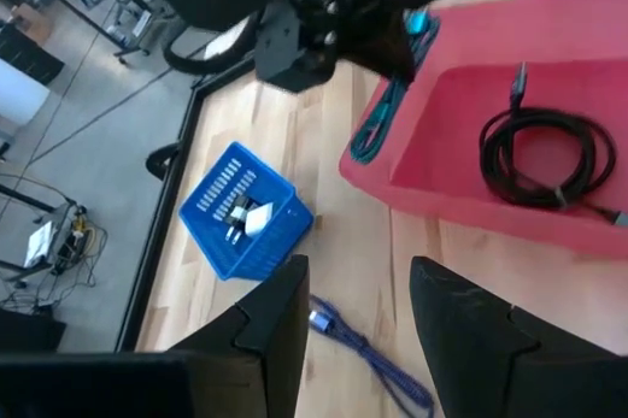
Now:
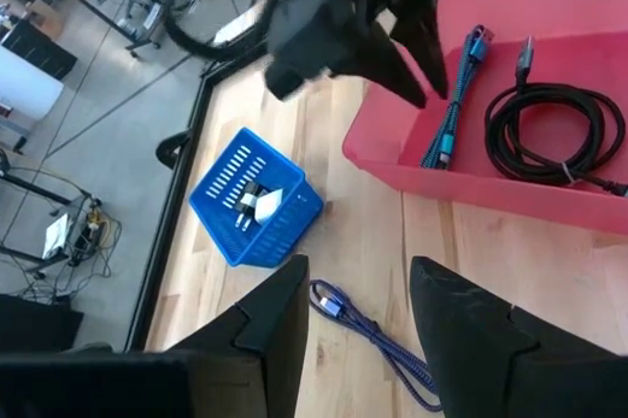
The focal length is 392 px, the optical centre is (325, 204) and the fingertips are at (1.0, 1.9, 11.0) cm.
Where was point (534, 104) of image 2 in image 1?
[527, 128]
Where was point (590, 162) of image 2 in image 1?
[582, 186]
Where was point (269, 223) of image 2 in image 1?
[260, 237]
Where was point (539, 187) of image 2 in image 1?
[529, 211]
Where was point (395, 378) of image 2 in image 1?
[383, 393]
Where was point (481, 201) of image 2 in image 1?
[470, 221]
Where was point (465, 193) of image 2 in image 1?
[455, 213]
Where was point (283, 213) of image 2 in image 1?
[273, 227]
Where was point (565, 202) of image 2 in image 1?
[555, 226]
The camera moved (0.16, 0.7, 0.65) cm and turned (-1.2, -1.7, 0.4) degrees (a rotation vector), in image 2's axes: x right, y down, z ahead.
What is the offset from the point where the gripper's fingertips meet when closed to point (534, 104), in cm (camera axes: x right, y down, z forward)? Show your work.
Same point in image 1: (527, 128)
Lens distortion: small, but the parallax is too slight for a reliable depth
Depth ≈ 30.3 cm
Right of the camera ≈ 16.4 cm
Down from the camera ≈ -7.9 cm
Offset = (right, down, depth) − fingertips = (16.4, -7.9, 30.3) − (1.0, 1.9, 11.0) = (15.4, -9.8, 19.3) cm
Is that point where the fingertips would close? no
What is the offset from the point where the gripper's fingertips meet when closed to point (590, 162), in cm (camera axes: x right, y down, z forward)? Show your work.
Same point in image 1: (582, 186)
Lens distortion: small, but the parallax is too slight for a reliable depth
Depth ≈ 26.0 cm
Right of the camera ≈ 17.8 cm
Down from the camera ≈ -2.9 cm
Offset = (right, down, depth) − fingertips = (17.8, -2.9, 26.0) − (1.0, 1.9, 11.0) = (16.8, -4.8, 15.0) cm
Is that point where the fingertips would close? no
